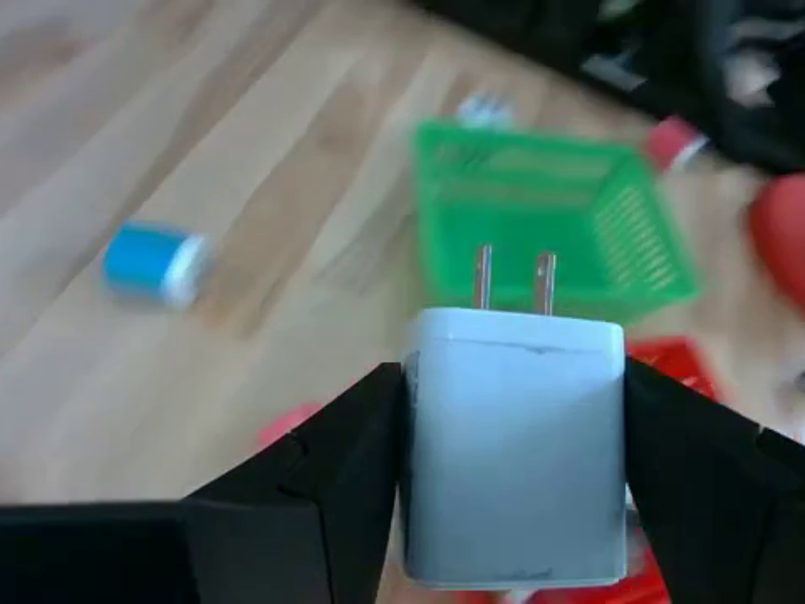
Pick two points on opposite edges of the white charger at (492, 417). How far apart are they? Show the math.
Actual size: about 3.7 cm
Edge pixels: (412, 419), (623, 416)
Size in pixels = sqrt((623 - 412)^2 + (419 - 416)^2) = 211 px
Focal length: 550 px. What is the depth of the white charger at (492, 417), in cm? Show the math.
Depth = focal length * actual size / size in pixels = 550 * 3.7 / 211 = 9.6 cm
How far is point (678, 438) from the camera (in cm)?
7.8
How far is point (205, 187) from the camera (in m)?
0.30
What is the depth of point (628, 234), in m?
0.35
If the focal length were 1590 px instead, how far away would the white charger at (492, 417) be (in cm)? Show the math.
Depth = focal length * actual size / size in pixels = 1590 * 3.7 / 211 = 27.9 cm
